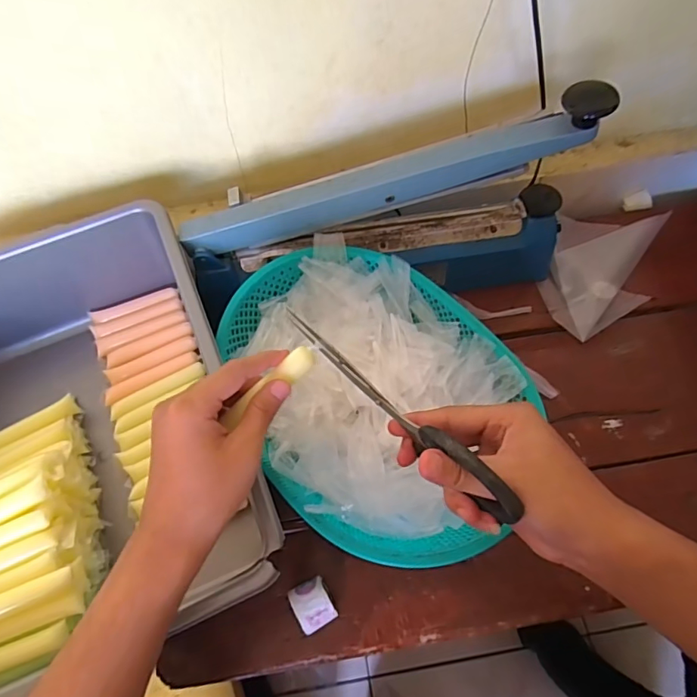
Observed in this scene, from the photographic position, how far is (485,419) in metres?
0.310

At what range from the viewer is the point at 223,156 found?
0.559m

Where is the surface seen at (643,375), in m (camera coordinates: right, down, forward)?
(0.316, 0.029, 0.534)

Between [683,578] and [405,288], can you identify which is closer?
[683,578]

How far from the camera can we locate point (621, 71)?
1.844 feet

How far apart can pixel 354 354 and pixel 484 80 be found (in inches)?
13.05

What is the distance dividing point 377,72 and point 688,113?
1.352 feet

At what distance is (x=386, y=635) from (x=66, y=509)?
29.5 centimetres

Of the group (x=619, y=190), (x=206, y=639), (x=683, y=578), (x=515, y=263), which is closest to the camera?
(x=683, y=578)

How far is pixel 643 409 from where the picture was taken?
51.6 cm

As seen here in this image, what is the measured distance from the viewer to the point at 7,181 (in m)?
0.560

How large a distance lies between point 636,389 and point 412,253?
0.278 m

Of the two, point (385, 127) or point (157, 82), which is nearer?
point (157, 82)

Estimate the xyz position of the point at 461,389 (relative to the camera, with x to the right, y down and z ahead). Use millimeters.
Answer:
(104, 38, 458)

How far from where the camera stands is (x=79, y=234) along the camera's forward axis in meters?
0.515

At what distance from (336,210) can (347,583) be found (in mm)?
348

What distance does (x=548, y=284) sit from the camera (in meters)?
0.583

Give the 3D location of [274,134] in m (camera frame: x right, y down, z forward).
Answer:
(-0.082, -0.238, 0.553)

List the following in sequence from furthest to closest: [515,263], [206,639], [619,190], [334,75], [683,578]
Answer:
[619,190] > [515,263] > [334,75] > [206,639] > [683,578]

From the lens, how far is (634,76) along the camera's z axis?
571 mm

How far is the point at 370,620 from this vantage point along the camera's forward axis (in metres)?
0.438

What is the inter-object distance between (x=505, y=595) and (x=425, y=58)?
52.3cm

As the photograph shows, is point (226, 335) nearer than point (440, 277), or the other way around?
point (226, 335)
